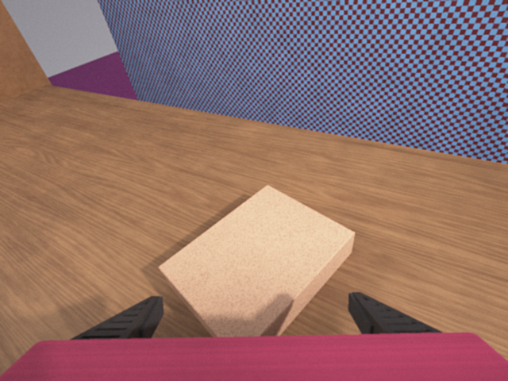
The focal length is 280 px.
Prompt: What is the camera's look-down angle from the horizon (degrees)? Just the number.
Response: 41

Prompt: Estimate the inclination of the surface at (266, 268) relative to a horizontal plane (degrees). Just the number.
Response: 0

